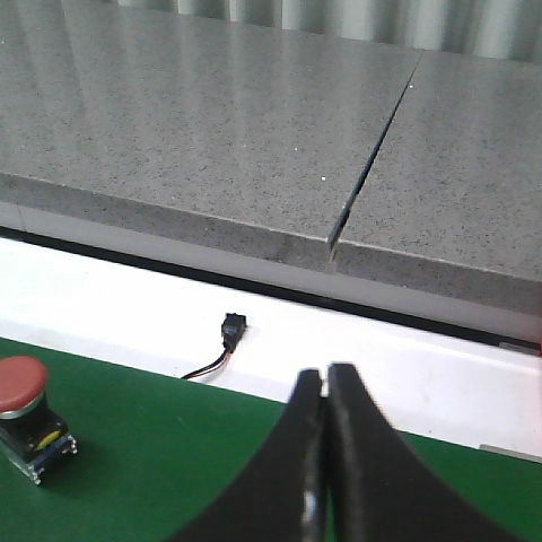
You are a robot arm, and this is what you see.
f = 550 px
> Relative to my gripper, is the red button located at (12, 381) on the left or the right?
The answer is left.
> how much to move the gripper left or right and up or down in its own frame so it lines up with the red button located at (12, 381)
Shift 17.2 centimetres to the left and 9.9 centimetres down.
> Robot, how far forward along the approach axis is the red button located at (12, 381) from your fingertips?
16.4 centimetres from the fingertips.
